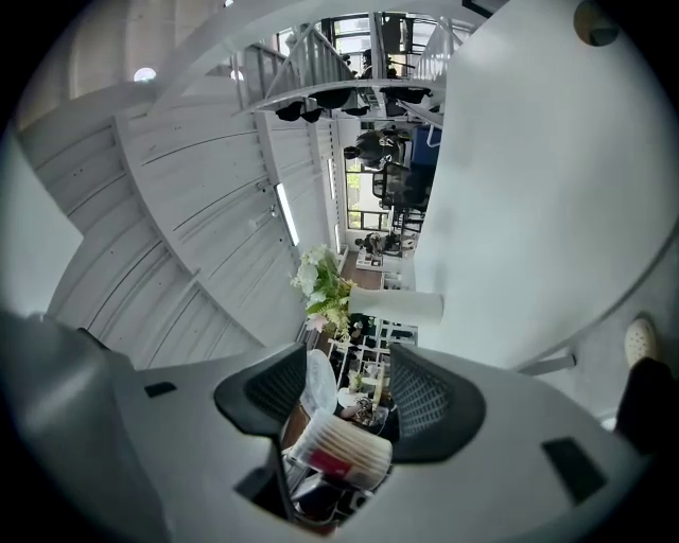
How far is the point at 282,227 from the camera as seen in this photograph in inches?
122.74

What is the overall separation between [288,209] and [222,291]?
1.643 meters

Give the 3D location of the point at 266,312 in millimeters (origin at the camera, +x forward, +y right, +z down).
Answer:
(2922, -1538, 874)

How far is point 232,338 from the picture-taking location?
2.079 meters

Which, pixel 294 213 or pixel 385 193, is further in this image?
pixel 294 213

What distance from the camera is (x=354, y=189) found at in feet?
13.892

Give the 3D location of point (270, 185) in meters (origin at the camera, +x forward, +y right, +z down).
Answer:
(2.484, -1.313, -1.461)

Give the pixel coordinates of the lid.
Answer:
(319, 383)

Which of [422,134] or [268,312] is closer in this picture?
[422,134]

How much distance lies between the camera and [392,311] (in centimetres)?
36.9

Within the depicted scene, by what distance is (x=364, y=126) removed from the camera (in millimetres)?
3857

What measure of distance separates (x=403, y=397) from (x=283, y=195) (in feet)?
9.174

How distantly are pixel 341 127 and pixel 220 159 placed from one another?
4.043 metres

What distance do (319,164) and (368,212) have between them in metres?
1.864

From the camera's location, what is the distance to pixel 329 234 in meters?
4.746

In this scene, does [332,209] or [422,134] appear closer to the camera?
[422,134]

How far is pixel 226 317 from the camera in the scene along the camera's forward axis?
6.422 ft

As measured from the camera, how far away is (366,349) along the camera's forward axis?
4034 mm
